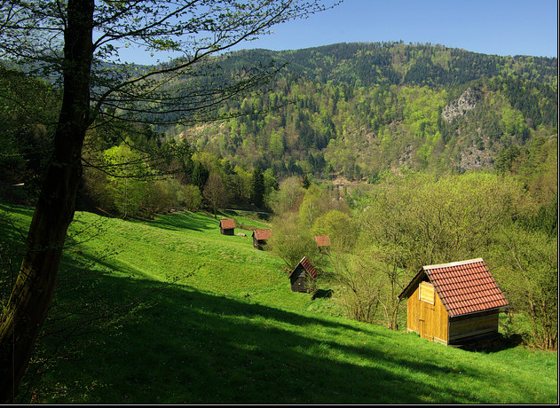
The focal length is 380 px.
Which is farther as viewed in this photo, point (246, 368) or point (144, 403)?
point (246, 368)

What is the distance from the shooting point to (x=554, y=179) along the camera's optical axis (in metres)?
47.7

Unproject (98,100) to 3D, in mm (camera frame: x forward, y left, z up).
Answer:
(5232, 2532, 1445)

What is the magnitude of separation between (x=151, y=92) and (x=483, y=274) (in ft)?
68.2

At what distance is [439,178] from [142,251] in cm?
2777

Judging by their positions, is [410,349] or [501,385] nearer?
[501,385]

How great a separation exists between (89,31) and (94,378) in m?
6.55

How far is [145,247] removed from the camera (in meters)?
36.2

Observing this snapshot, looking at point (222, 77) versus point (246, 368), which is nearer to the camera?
point (222, 77)

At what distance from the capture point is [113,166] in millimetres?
5507

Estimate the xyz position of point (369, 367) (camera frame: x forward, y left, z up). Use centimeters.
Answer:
(1080, -253, -463)

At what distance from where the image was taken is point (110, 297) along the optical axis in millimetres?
13406

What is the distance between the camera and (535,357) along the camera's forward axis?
1762cm

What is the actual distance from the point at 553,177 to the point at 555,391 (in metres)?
46.7

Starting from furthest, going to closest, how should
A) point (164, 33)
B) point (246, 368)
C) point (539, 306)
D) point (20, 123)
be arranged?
point (539, 306)
point (246, 368)
point (20, 123)
point (164, 33)

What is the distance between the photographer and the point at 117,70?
17.2 feet

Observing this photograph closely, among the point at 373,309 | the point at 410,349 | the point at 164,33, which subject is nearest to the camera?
the point at 164,33

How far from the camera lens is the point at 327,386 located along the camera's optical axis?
8.72m

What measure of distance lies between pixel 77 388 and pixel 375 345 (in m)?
9.92

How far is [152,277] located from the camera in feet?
77.4

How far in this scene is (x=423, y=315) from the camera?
20.7 metres

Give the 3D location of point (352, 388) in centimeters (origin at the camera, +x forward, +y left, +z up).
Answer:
(879, -167, -426)

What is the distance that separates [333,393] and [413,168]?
30180 millimetres
